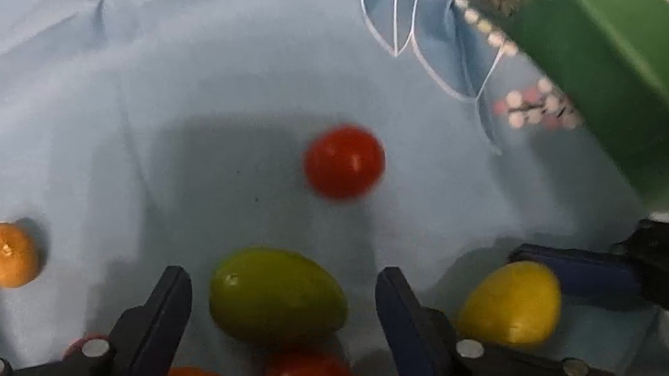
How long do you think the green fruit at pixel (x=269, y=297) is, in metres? approx. 0.043 metres
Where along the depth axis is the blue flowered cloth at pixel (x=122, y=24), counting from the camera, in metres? approx. 0.174 metres
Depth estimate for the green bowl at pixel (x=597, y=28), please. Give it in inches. approx. 4.3 inches
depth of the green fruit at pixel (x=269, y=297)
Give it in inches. approx. 4.2 inches
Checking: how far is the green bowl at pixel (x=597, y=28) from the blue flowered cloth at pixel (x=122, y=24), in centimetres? approx. 22.8 centimetres
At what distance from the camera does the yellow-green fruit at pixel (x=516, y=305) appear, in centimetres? approx. 9.9 centimetres
